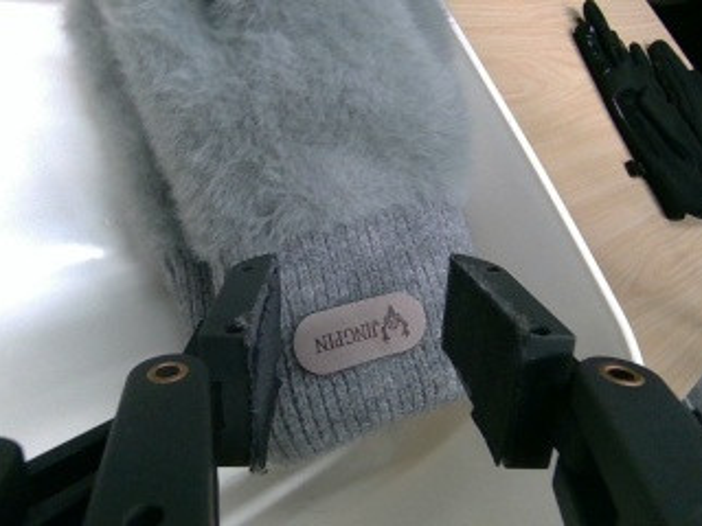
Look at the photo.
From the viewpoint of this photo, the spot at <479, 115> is 15.7 cm away.
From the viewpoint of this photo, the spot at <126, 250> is 17.7 cm away.
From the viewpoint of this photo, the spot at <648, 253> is 35.4 cm away.
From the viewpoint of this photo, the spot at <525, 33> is 39.4 cm away.
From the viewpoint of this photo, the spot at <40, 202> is 16.8 cm away.
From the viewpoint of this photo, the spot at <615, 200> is 36.0 cm away.
